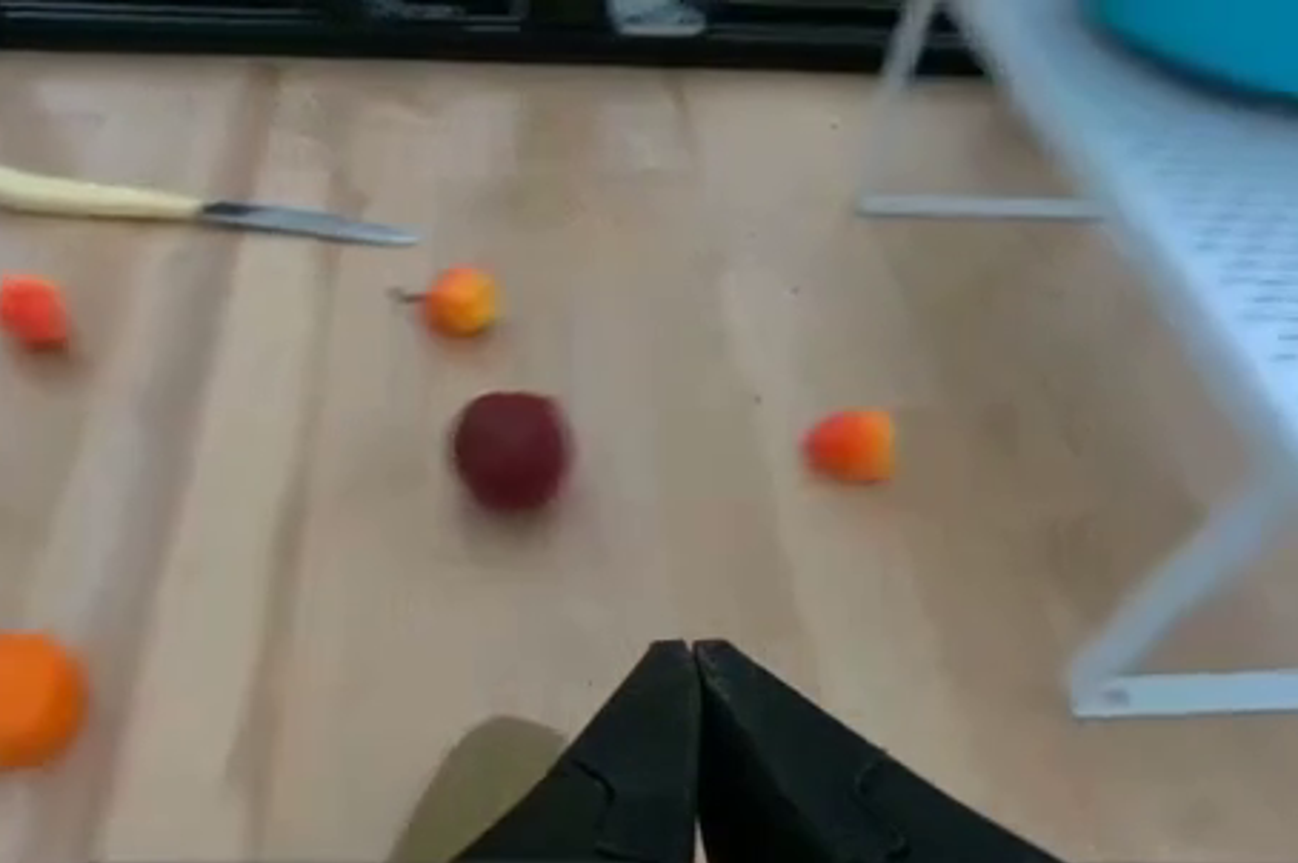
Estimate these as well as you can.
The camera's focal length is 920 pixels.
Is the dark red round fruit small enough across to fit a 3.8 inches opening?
Yes

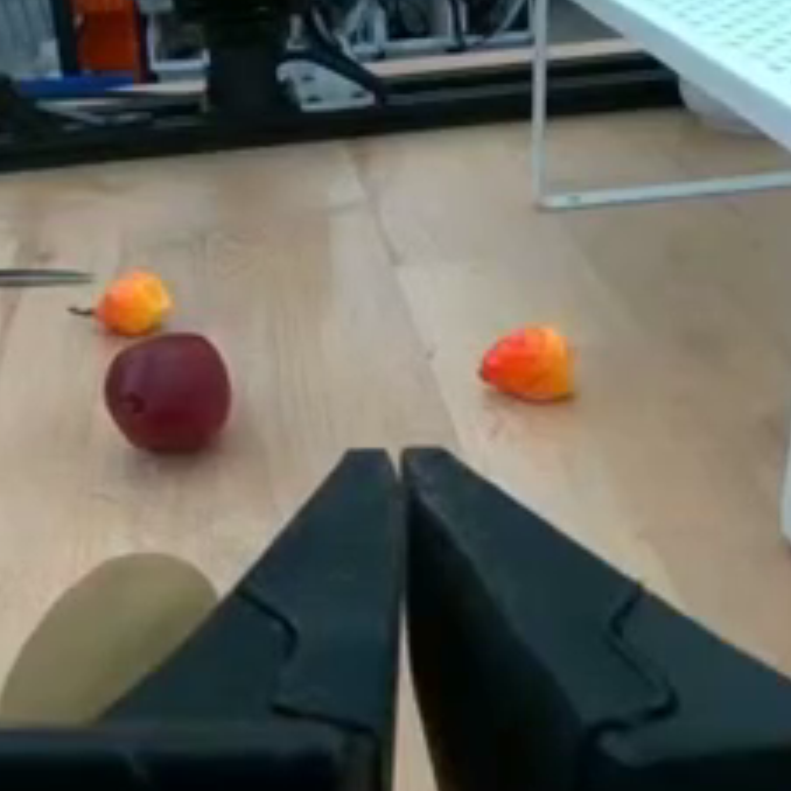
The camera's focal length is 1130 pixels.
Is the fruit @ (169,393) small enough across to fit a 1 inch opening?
No

